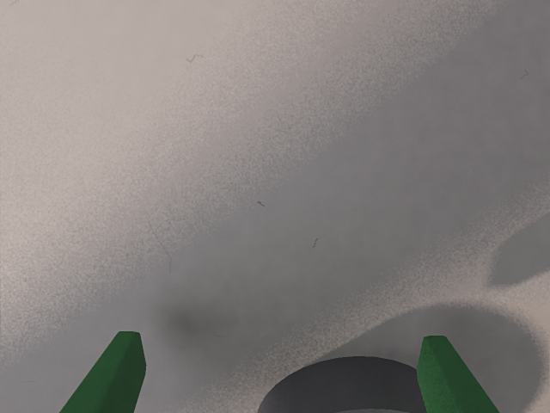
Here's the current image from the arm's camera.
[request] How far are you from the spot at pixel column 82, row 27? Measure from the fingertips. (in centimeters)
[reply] around 9.1 centimeters
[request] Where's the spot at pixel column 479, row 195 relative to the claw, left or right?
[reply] right
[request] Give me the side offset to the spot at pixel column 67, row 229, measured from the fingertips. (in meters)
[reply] left by 0.057 meters
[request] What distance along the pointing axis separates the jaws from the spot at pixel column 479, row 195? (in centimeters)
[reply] around 1.6 centimeters
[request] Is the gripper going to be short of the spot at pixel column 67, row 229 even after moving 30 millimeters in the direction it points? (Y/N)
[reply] N
